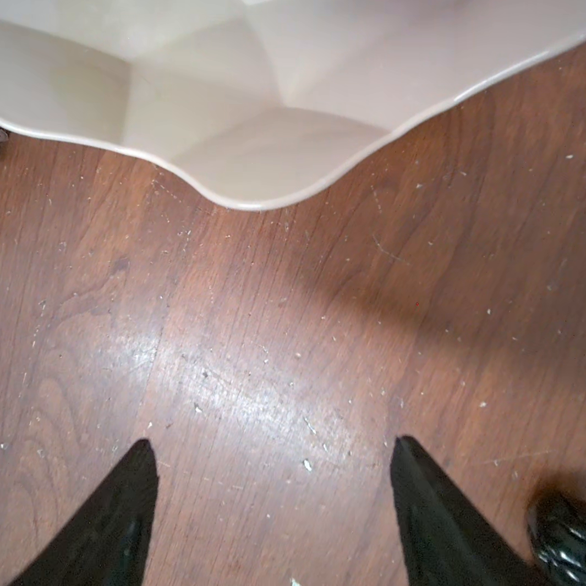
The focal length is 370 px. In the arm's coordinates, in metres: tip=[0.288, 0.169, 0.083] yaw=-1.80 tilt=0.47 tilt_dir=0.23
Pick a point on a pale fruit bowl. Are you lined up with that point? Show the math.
Pale fruit bowl: at (194, 48)
Going straight down, the gripper lands at: (309, 357)
Offset right in the image: about -0.047 m
Offset up in the image: about 0.128 m
Image right, in the arm's axes = (cos(yaw), sin(yaw)) = (cos(-1.80), sin(-1.80)) = (-0.227, -0.974)
Image up, in the arm's axes = (-sin(yaw), cos(yaw)) = (0.974, -0.227)
Move = offset right * image right + offset up * image up = -0.047 * (-0.227, -0.974) + 0.128 * (0.974, -0.227) = (0.135, 0.017) m
Goal = tip + move = (0.288, 0.169) + (0.135, 0.017) = (0.423, 0.186) m
Distance to move = sqrt(0.135^2 + 0.017^2) = 0.136 m
Lined up (within 0.02 m)? 0.136 >= 0.02, so no
